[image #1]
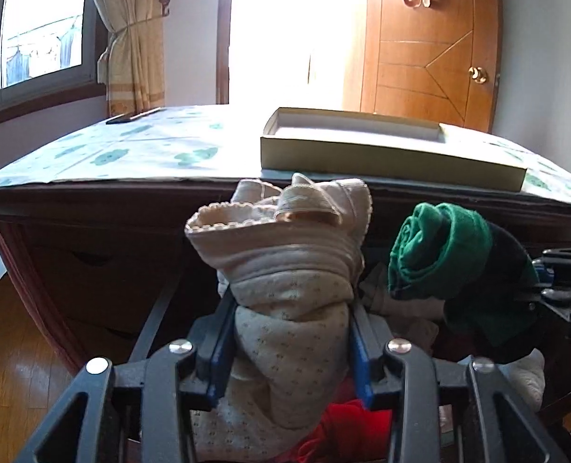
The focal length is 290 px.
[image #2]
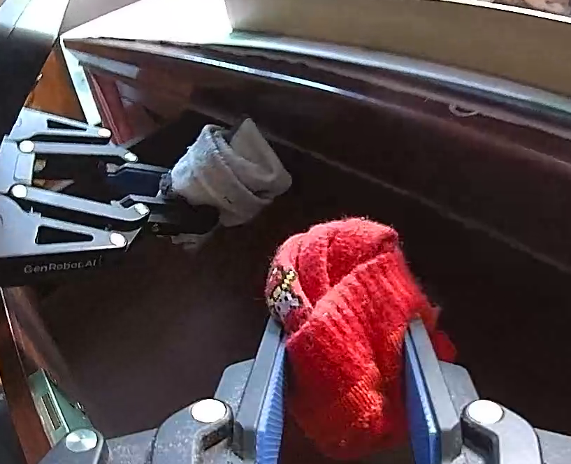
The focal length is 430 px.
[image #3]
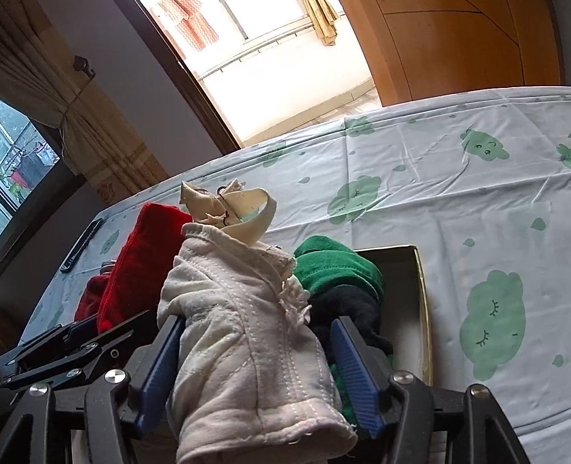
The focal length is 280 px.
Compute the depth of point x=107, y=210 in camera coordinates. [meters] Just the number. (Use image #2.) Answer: 0.256
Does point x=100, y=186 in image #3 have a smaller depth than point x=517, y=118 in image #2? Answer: Nope
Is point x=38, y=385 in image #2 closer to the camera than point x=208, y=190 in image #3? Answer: Yep
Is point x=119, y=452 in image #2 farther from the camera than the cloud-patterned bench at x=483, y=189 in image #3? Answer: Nope
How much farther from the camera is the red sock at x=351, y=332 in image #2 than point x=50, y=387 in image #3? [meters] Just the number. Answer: 0.047
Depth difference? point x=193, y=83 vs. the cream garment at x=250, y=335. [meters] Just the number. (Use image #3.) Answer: 0.836
